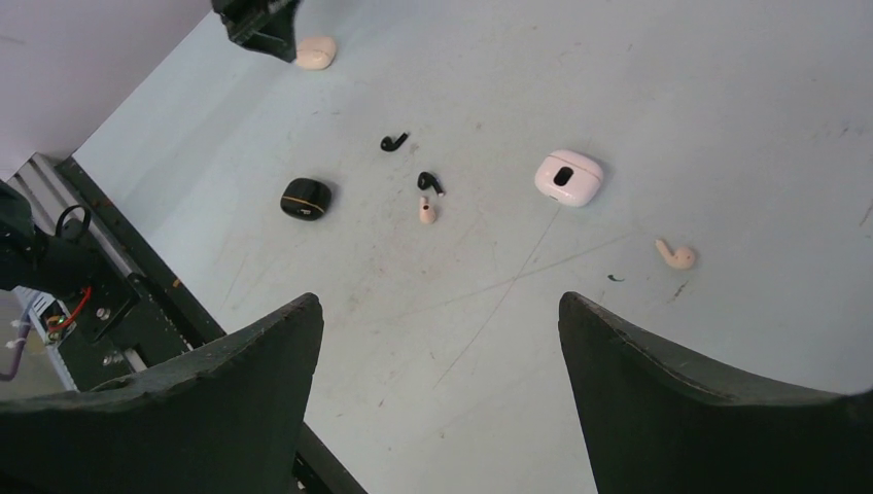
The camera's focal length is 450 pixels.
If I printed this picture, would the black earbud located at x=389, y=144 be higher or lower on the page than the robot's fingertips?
The black earbud located at x=389, y=144 is higher in the picture.
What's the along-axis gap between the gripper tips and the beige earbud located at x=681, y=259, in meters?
0.125 m ahead.
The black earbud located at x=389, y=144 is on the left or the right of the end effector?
Easy: left.
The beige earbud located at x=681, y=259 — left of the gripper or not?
no
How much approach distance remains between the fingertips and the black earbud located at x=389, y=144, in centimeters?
Estimated 29.9 cm.
